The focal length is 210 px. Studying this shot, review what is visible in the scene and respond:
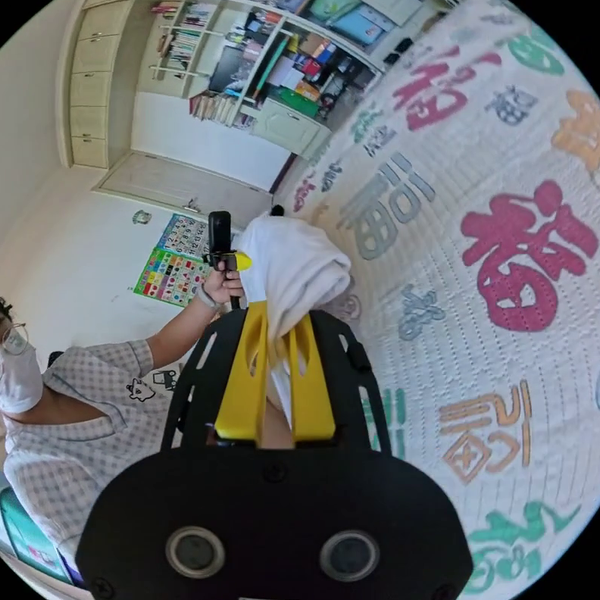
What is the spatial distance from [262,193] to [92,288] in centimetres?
229.9

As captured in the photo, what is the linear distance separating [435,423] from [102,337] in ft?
5.85

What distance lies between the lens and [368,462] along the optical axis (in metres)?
0.05

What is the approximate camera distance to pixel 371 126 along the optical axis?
0.33 metres

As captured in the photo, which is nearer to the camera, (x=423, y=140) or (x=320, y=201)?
(x=423, y=140)

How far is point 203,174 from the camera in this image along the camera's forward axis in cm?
221.6

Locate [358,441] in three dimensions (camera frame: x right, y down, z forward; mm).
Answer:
(19, 43, 56)

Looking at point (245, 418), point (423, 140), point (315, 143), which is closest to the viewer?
point (245, 418)

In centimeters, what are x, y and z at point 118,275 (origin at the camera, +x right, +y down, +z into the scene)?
(-143.8, -21.2, 130.0)

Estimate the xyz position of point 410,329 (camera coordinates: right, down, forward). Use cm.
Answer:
(10.8, 2.8, 19.3)

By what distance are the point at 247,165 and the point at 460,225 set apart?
282.5 cm

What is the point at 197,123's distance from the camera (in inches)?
67.77

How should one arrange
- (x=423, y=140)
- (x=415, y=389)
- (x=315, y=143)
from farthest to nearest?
1. (x=315, y=143)
2. (x=423, y=140)
3. (x=415, y=389)

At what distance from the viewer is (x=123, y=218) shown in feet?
4.82

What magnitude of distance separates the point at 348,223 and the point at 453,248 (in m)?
0.18

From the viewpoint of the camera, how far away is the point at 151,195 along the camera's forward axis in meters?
1.72

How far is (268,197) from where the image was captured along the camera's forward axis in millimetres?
2686

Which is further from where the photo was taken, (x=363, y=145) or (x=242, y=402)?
(x=363, y=145)

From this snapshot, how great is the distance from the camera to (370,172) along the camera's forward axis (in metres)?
0.30

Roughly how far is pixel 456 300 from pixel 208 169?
9.771 ft

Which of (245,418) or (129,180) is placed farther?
(129,180)

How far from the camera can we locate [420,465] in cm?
13.0

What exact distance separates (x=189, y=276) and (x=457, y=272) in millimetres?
1835
